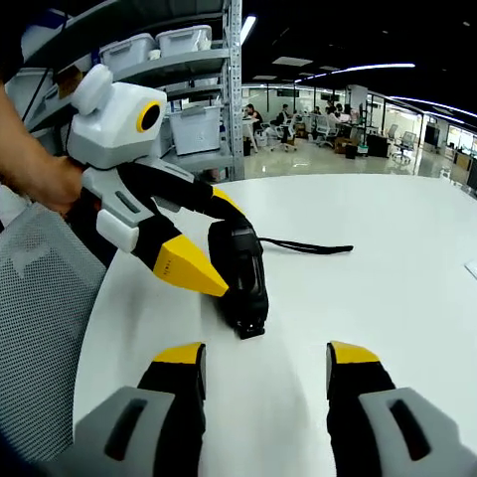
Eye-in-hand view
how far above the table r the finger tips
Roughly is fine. The drop is 2 inches.
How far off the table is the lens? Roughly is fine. The camera is at 7 inches.
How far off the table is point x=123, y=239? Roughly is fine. Its height is 5 inches.
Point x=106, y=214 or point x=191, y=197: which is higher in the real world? It's point x=106, y=214.
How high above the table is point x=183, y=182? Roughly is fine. It's 5 inches up.
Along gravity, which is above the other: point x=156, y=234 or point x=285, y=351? Point x=156, y=234 is higher.
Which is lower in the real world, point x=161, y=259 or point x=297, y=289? It's point x=297, y=289.
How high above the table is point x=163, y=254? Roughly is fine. It's 4 inches up.
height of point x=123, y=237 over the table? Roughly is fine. It's 5 inches up.
